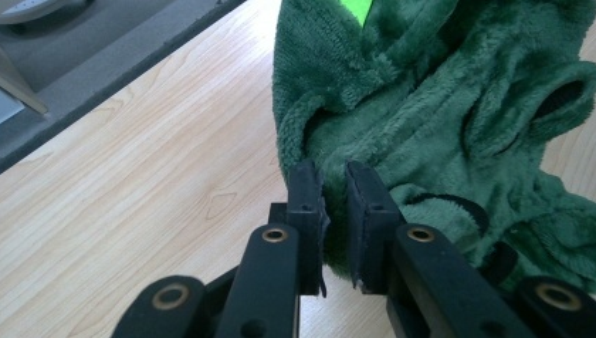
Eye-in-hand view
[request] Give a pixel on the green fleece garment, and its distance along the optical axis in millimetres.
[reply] <436, 111>, 103 mm
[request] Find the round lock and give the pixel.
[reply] I can't find the round lock in this picture.
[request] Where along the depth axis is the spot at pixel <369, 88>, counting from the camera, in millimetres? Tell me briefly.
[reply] The camera sees the spot at pixel <369, 88> at a depth of 104 mm.
